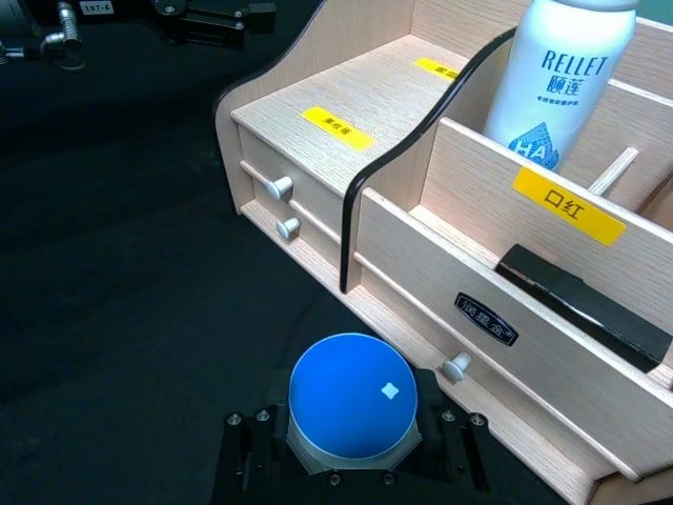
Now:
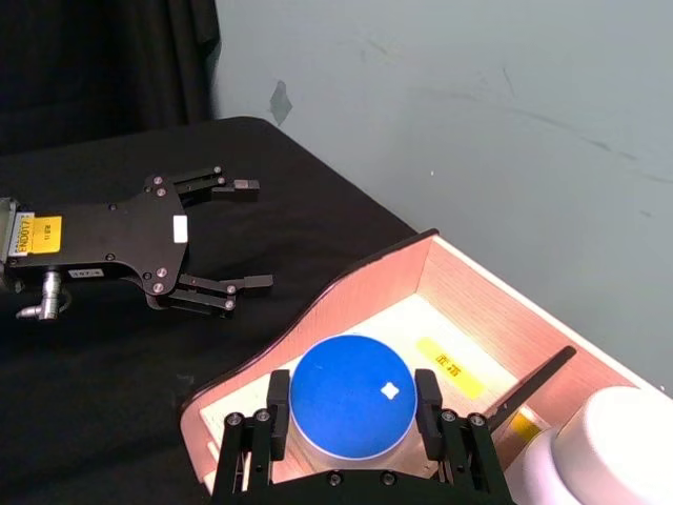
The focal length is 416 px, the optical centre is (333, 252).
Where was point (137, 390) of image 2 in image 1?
[162, 165]
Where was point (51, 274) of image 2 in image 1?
[63, 3]
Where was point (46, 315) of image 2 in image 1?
[69, 36]
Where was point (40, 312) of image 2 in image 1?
[63, 37]
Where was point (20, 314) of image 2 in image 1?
[46, 40]
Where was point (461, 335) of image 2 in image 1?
[456, 56]
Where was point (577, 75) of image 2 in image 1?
out of view
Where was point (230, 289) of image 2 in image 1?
[237, 14]
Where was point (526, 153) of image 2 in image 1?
out of view
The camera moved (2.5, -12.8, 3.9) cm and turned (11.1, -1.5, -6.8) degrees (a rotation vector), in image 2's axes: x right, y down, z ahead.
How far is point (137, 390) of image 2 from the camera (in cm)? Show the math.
Match in image 1: (162, 165)
Lens distortion: small
Without the rotation = (162, 165) rotated by (-11.1, 1.5, 6.8) degrees = (185, 229)
Shift in y = 229 − 390 = -161 px
Pixels from centre = 229 − 252 = -23 px
Depth = (focal length × move down − pixels from centre × move ahead) / shift = (416 × (-12.8) − (-23) × 3.9) / (-161) = (-5324.8 − (-89.7)) / (-161) = -5235.1 / (-161) = 32.5 cm
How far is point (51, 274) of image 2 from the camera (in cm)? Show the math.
Match in image 1: (63, 3)
Lens distortion: small
Without the rotation = (63, 3) rotated by (-11.1, 1.5, 6.8) degrees = (126, 79)
Shift in y = 79 − 274 = -195 px
Pixels from centre = 79 − 252 = -173 px
Depth = (focal length × move down − pixels from centre × move ahead) / shift = (416 × (-12.8) − (-173) × 3.9) / (-195) = (-5324.8 − (-674.7)) / (-195) = -4650.1 / (-195) = 23.8 cm
